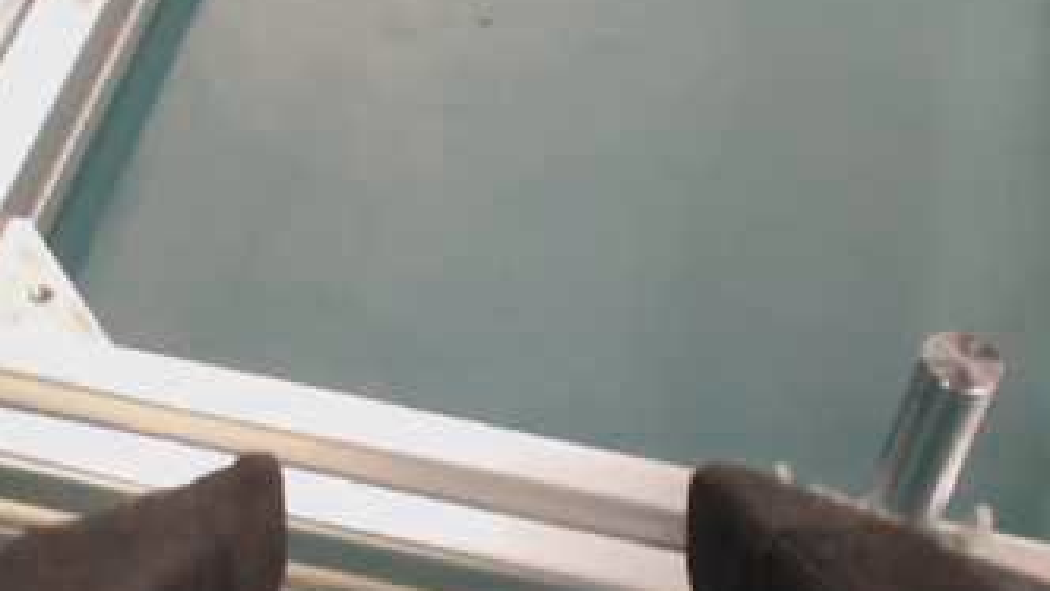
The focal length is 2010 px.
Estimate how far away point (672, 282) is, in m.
0.414
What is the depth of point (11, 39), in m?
0.419
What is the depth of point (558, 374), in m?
0.395
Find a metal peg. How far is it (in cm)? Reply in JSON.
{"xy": [959, 371], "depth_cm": 29.3}
